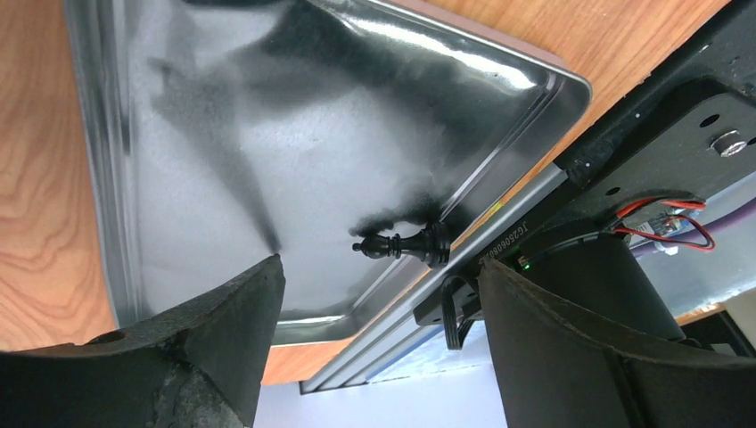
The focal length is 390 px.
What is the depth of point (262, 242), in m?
0.15
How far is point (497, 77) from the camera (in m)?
0.10
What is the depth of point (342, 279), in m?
0.20
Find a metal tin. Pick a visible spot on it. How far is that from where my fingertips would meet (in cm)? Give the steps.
Where the fingertips would meet: at (381, 263), depth ≈ 14.9 cm
Metal tin: at (303, 124), depth ≈ 10.4 cm
Forward = object depth - fingertip depth = 10.4 - 14.9 = -4.5 cm
Right of the fingertips ≈ -2.0 cm
Down from the fingertips ≈ -4.2 cm
Straight-line distance = sqrt(forward^2 + right^2 + down^2) = sqrt((-4.5)^2 + (-2.0)^2 + (-4.2)^2) = 6.5 cm
